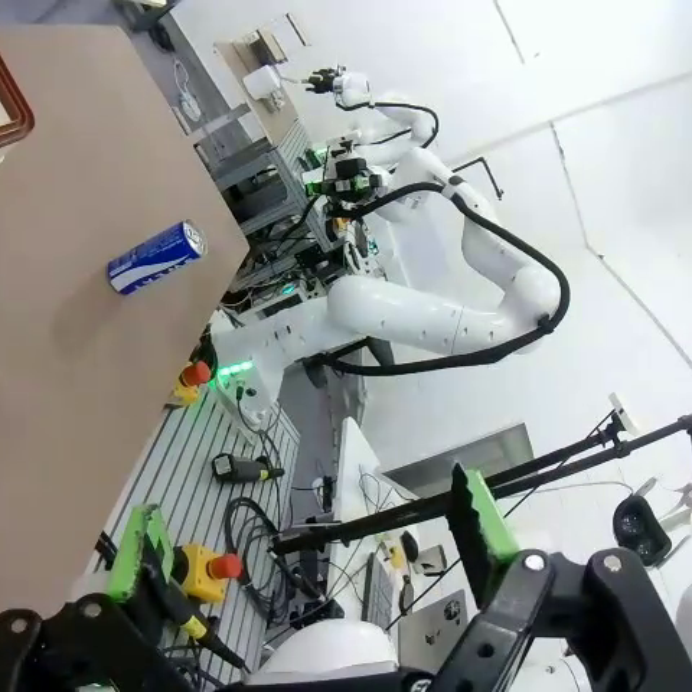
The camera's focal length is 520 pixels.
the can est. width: 5.1 cm
